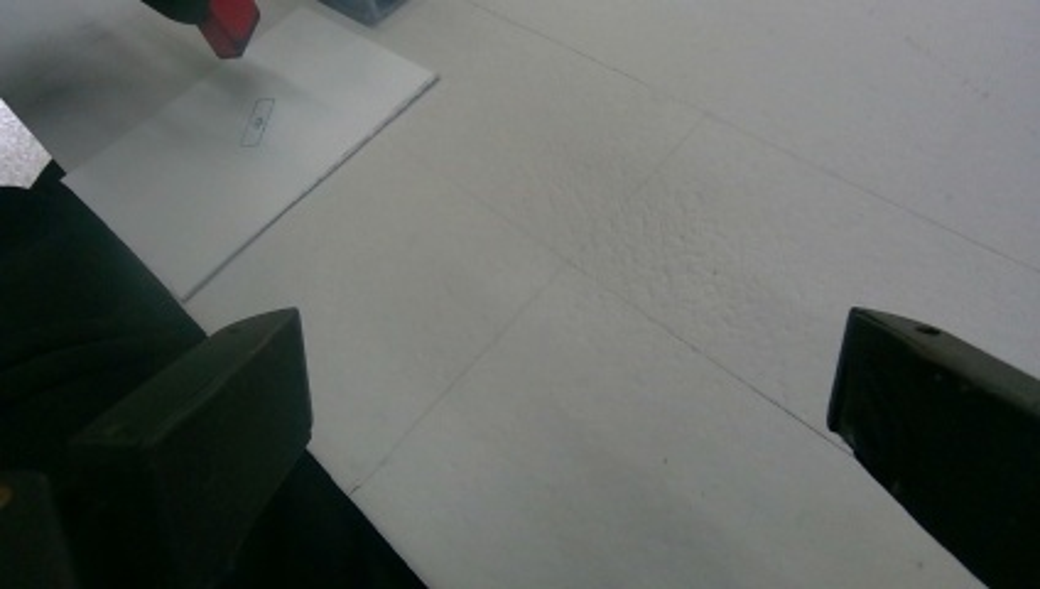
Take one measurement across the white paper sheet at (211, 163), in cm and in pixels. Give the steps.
True size ~ 14.4 cm
Edge pixels: (126, 238), (357, 37)
Apparent size = sqrt((357 - 126)**2 + (238 - 37)**2) = 306 px
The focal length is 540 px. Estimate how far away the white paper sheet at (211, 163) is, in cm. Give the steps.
Distance = focal length * true size / apparent size = 540 * 14.4 / 306 = 25.4 cm
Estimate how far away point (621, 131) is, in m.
0.224
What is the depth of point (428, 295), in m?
0.197
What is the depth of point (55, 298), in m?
0.213
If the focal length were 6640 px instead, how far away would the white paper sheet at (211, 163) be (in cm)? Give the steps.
Distance = focal length * true size / apparent size = 6640 * 14.4 / 306 = 312.5 cm
